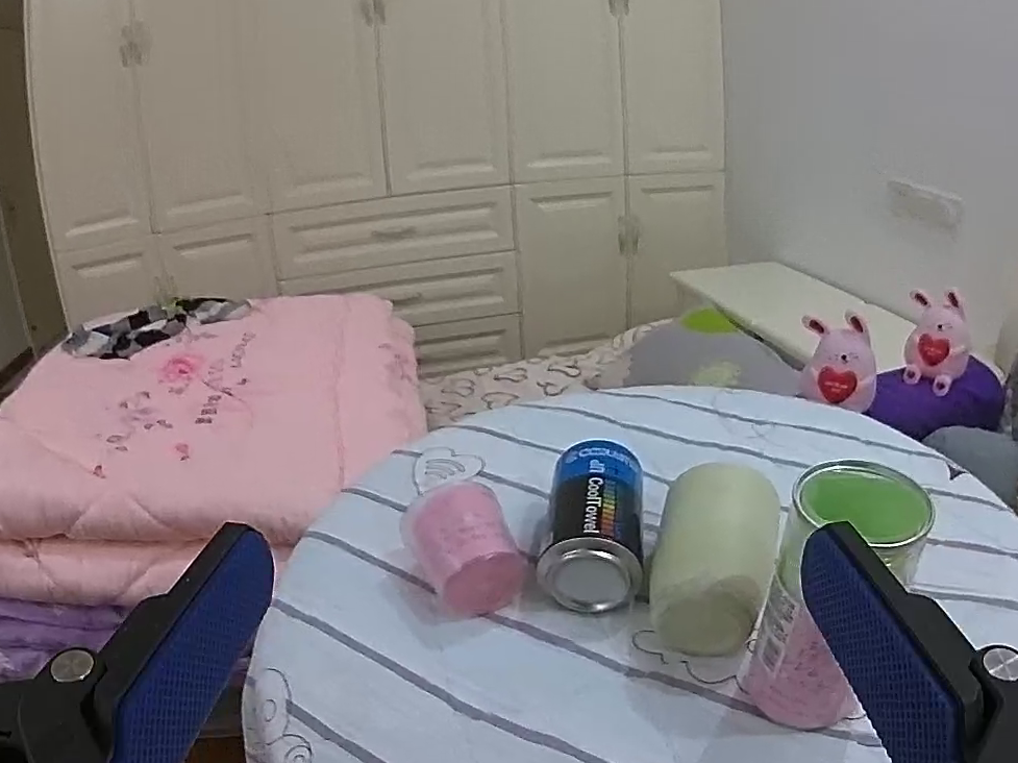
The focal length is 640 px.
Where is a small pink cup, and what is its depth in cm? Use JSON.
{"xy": [456, 539], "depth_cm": 37.1}
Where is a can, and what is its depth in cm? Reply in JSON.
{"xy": [590, 567], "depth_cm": 35.6}
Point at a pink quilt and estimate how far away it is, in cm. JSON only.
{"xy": [104, 473], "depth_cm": 78.1}
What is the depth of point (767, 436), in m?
0.548
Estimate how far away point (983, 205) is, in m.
1.125
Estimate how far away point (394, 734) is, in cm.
28.5
